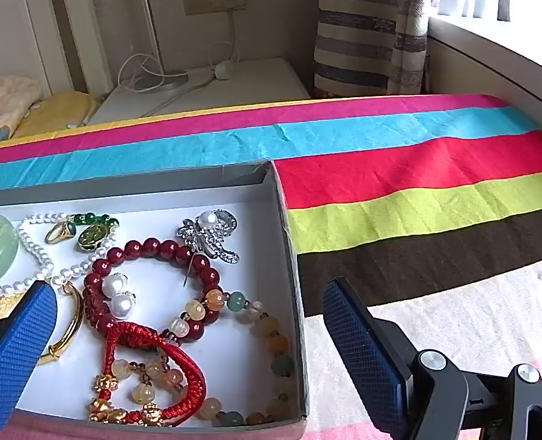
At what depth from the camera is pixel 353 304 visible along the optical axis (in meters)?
0.102

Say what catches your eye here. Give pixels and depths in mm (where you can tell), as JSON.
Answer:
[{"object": "dark red bead bracelet", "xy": [154, 283]}, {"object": "striped cloth", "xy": [458, 223], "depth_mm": 232}, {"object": "silver brooch", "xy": [210, 236], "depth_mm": 210}, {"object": "red cord bracelet", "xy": [154, 373]}, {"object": "shallow grey box", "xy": [287, 235], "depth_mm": 186}, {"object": "gold bangle", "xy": [76, 323]}]

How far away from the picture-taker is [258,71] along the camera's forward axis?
0.929 m

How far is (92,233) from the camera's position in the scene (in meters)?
0.225

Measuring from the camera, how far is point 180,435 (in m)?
0.114

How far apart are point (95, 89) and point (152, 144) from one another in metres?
0.801

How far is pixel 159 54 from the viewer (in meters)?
0.924

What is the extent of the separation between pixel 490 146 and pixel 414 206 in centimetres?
14.3

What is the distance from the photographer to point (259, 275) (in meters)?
0.203

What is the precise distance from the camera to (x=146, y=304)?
0.622 ft

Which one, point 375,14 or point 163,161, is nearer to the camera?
point 163,161

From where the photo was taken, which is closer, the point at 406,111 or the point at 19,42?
the point at 406,111

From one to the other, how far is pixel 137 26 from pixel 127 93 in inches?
8.77

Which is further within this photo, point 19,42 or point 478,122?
point 19,42

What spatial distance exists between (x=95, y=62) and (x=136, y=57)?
12.7 centimetres

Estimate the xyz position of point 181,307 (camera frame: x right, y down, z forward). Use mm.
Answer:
(-46, 47, 188)

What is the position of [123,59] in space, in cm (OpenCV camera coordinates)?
(-41.9, -47.2, 95.1)

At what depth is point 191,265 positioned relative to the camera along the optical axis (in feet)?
0.665
